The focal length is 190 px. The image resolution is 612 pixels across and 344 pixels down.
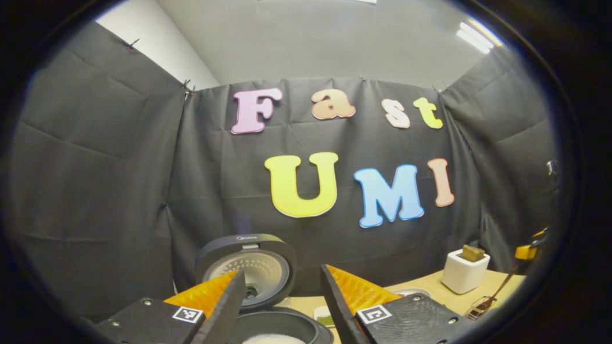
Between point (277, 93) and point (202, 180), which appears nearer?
point (202, 180)

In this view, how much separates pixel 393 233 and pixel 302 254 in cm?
48.5

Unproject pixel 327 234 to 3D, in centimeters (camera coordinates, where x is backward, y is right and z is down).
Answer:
(-82.2, 10.8, 33.1)

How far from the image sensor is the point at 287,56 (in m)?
2.155

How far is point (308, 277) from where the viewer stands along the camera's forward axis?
757mm

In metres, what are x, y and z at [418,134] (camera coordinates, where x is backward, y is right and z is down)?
(-1.024, 0.743, -0.281)

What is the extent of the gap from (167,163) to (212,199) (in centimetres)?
37.8

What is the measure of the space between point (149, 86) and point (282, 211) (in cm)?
110.9

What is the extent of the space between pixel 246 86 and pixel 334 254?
126.0 cm

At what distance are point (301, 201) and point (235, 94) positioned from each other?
0.875 meters

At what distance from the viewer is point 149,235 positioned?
1.877ft

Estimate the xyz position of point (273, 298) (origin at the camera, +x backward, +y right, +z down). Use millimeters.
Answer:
(-369, -73, 374)

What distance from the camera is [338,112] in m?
1.030

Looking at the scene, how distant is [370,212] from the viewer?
0.864m

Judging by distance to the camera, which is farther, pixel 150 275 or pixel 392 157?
pixel 392 157

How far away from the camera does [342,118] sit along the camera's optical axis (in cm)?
102.6

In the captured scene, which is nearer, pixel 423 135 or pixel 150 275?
pixel 150 275

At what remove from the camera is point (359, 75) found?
2493 millimetres

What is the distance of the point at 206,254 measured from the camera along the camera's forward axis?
0.903 ft

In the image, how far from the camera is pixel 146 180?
0.635 m

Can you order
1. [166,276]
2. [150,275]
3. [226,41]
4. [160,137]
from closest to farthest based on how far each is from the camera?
1. [150,275]
2. [166,276]
3. [160,137]
4. [226,41]

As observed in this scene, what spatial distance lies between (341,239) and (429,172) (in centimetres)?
69.8

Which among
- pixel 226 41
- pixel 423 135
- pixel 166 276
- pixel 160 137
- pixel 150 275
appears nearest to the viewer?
pixel 150 275
